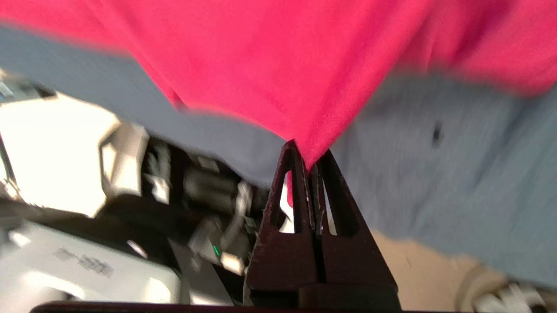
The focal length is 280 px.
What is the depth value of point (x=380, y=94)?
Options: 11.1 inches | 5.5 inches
5.5 inches
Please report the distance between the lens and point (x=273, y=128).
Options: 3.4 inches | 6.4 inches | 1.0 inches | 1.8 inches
6.4 inches
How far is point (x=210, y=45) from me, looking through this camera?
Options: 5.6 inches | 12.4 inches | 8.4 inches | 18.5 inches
5.6 inches
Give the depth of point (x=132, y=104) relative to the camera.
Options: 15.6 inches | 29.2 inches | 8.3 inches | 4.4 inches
8.3 inches
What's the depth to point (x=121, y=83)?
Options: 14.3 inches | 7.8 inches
7.8 inches
